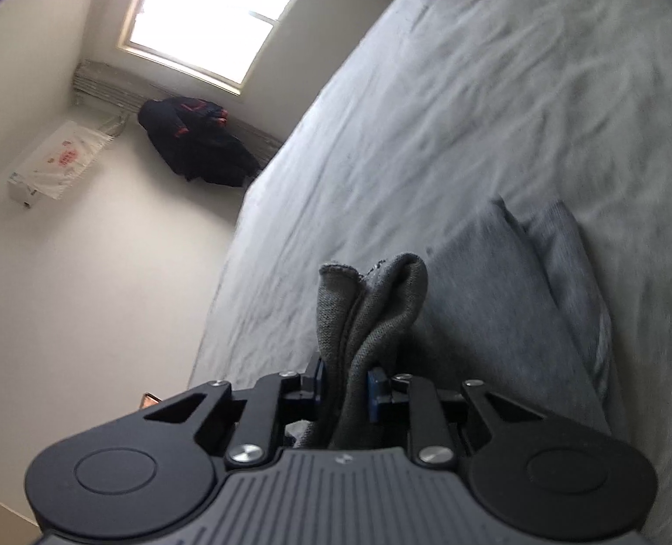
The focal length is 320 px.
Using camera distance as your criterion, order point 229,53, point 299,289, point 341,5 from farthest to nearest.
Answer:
1. point 229,53
2. point 341,5
3. point 299,289

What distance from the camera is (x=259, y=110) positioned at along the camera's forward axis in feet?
7.81

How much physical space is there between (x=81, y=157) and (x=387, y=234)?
249.8cm

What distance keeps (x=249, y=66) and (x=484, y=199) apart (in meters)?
2.51

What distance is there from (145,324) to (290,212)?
1.44 m

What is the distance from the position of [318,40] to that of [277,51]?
326mm

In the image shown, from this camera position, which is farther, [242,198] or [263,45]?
[242,198]

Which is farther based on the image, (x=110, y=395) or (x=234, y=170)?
(x=234, y=170)

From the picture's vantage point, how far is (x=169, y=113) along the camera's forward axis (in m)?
2.06

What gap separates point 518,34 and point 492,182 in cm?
22.0

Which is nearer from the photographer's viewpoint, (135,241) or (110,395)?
(110,395)

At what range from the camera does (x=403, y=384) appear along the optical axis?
96 mm

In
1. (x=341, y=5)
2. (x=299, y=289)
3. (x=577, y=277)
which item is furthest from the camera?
(x=341, y=5)

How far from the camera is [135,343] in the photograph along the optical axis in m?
1.60

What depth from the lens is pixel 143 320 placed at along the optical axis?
1696mm

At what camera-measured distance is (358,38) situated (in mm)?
1833

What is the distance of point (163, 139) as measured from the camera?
214.1 centimetres

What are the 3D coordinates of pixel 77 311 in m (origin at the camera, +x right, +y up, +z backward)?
(-1.521, -0.214, -1.431)

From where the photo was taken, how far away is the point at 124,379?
57.31 inches

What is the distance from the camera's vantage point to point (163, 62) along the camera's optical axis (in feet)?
6.41

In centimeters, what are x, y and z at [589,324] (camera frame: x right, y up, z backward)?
(12.7, -2.5, -12.3)

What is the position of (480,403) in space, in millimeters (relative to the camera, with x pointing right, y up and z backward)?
(38, -34, -74)
